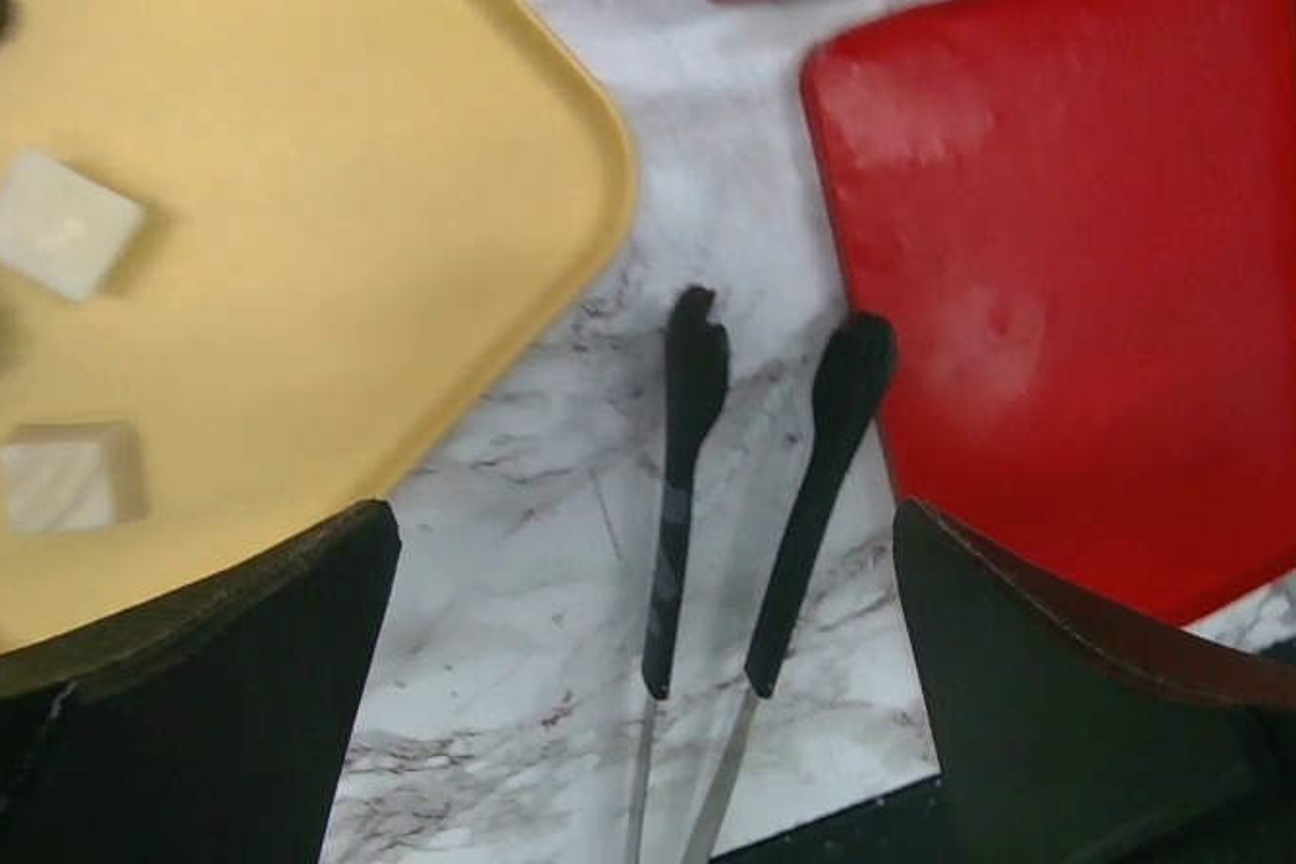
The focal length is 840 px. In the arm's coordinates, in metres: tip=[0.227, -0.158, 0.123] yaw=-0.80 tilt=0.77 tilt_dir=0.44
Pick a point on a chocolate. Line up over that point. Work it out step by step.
Chocolate: pixel (56, 222)
Going straight down, the gripper lands at: (547, 421)
Offset right in the image ≈ -0.115 m
Offset up in the image ≈ 0.055 m
Image right, in the arm's axes = (cos(yaw), sin(yaw)) = (cos(-0.80), sin(-0.80)) = (0.697, -0.717)
Image up, in the arm's axes = (-sin(yaw), cos(yaw)) = (0.717, 0.697)
Move = offset right × image right + offset up × image up = -0.115 × (0.697, -0.717) + 0.055 × (0.717, 0.697) = (-0.041, 0.121) m
New position = tip + move = (0.227, -0.158) + (-0.041, 0.121) = (0.186, -0.037) m
Length of the move = √((-0.041)² + 0.121²) = 0.128 m
Lined up before the move (within 0.02 m)? 0.128 ≥ 0.02, so no
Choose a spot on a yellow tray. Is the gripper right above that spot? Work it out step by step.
Yellow tray: pixel (340, 151)
Going straight down, the gripper lands at: (547, 421)
Offset right in the image ≈ -0.053 m
Offset up in the image ≈ 0.076 m
Image right, in the arm's axes = (cos(yaw), sin(yaw)) = (cos(-0.80), sin(-0.80)) = (0.697, -0.717)
Image up, in the arm's axes = (-sin(yaw), cos(yaw)) = (0.717, 0.697)
Move = offset right × image right + offset up × image up = -0.053 × (0.697, -0.717) + 0.076 × (0.717, 0.697) = (0.018, 0.091) m
New position = tip + move = (0.227, -0.158) + (0.018, 0.091) = (0.245, -0.067) m
Length of the move = √(0.018² + 0.091²) = 0.093 m
Lined up (within 0.02 m)? 0.093 ≥ 0.02, so no
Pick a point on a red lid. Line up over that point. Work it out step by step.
Red lid: pixel (1111, 267)
Going straight down, the gripper lands at: (547, 421)
Offset right in the image ≈ 0.204 m
Offset up in the image ≈ 0.046 m
Image right, in the arm's axes = (cos(yaw), sin(yaw)) = (cos(-0.80), sin(-0.80)) = (0.697, -0.717)
Image up, in the arm's axes = (-sin(yaw), cos(yaw)) = (0.717, 0.697)
Move = offset right × image right + offset up × image up = 0.204 × (0.697, -0.717) + 0.046 × (0.717, 0.697) = (0.175, -0.114) m
New position = tip + move = (0.227, -0.158) + (0.175, -0.114) = (0.402, -0.272) m
Length of the move = √(0.175² + (-0.114)²) = 0.209 m
Lined up before the move (within 0.02 m)? 0.209 ≥ 0.02, so no
